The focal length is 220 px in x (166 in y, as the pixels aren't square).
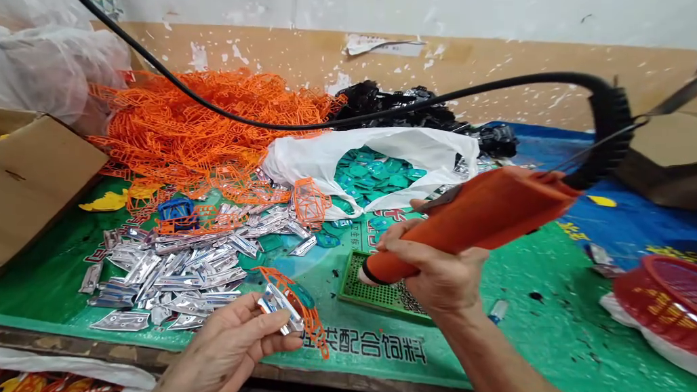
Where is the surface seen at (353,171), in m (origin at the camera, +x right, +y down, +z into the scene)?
(0.007, -0.074, 0.512)

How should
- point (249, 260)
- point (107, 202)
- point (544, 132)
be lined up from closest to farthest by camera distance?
1. point (249, 260)
2. point (107, 202)
3. point (544, 132)

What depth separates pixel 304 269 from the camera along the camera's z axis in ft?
1.059

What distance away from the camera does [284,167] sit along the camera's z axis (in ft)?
1.380

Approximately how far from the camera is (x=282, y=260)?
0.326m

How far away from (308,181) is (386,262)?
0.237 m

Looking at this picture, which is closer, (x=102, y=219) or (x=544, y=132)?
(x=102, y=219)

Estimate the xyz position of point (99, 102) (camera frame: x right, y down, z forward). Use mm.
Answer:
(-531, -269, 380)

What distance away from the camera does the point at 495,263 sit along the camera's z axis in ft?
1.305

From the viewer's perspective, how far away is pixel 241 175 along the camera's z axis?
18.30 inches

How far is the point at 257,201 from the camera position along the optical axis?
0.405 metres

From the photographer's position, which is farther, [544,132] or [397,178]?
[544,132]

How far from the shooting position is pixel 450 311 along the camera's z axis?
185mm

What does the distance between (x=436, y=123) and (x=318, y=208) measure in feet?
1.593

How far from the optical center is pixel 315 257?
0.344m

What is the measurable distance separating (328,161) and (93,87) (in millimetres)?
519

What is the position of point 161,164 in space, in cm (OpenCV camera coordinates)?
(-41.2, -9.4, 41.2)

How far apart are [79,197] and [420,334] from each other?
63.0 cm

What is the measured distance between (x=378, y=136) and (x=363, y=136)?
0.032 meters

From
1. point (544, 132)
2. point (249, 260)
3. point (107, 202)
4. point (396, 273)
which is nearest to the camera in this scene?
point (396, 273)

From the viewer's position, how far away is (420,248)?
0.584 ft

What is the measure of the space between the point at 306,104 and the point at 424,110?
356 millimetres
